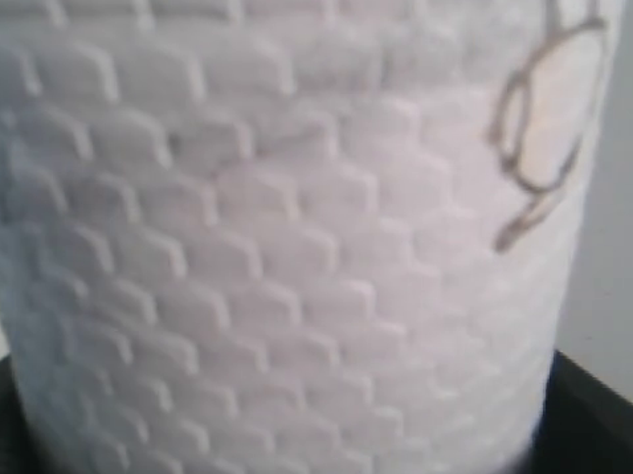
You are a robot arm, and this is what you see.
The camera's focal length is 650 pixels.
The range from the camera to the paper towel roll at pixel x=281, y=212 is 6 cm.
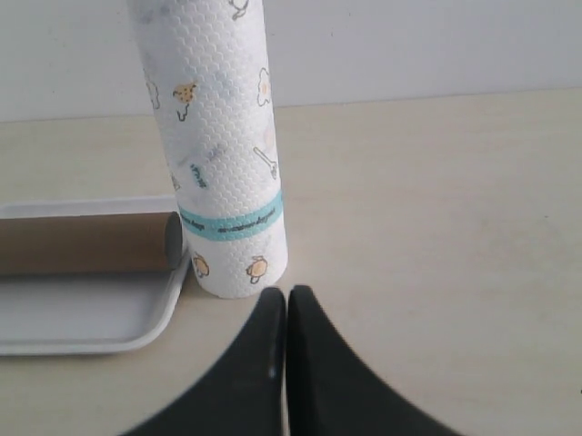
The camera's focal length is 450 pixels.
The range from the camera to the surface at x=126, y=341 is 33 cm.
